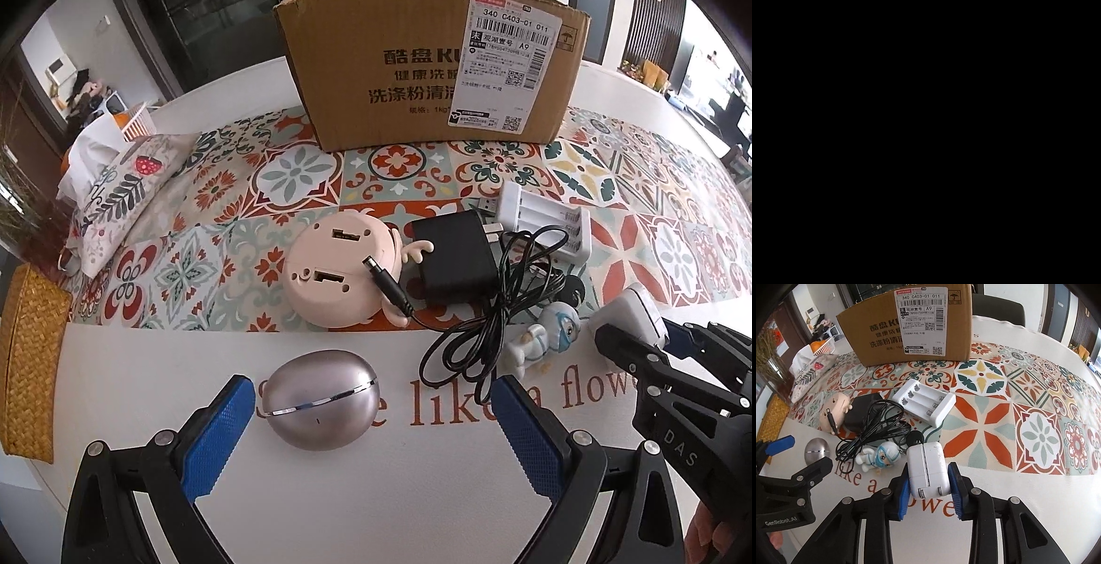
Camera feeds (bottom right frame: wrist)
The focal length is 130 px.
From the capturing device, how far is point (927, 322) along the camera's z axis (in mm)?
147

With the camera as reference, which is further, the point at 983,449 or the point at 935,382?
the point at 935,382

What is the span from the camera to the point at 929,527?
0.360ft

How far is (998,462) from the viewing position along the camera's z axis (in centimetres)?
13.0

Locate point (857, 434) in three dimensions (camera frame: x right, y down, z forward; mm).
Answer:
(-107, 3, 173)

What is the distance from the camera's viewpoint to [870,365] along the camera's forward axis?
0.815 ft

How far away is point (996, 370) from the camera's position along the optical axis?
19.4 centimetres

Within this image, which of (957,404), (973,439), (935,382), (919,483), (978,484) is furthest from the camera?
(935,382)

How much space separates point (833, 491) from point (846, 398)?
0.140m

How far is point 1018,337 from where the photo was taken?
0.866 ft

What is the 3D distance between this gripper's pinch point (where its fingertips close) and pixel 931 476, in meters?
0.037

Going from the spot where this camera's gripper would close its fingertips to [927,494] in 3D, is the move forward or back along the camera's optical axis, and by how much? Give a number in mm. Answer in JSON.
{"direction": "back", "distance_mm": 41}

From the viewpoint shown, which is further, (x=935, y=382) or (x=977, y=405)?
(x=935, y=382)

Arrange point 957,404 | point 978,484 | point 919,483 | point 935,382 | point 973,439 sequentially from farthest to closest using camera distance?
point 935,382 > point 957,404 > point 973,439 > point 978,484 > point 919,483

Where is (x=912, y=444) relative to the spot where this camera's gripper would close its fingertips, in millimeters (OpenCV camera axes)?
(-21, -23, 19)

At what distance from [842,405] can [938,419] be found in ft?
0.456

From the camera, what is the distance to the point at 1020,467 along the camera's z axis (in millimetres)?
122

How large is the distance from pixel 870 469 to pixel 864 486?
2.3cm

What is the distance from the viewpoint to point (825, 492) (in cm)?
13.8

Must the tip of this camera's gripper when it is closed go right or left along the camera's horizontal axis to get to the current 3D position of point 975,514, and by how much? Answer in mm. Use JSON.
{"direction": "right", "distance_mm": 25}

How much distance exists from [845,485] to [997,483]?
185 millimetres

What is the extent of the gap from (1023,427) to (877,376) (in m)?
0.264

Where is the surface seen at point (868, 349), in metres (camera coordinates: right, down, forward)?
(-0.123, -0.164, 0.204)

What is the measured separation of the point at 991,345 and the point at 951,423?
237 mm

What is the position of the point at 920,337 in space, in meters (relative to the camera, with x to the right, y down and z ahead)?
(-0.016, -0.154, 0.176)

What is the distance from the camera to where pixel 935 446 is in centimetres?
10.2

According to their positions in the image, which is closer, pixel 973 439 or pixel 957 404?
pixel 973 439
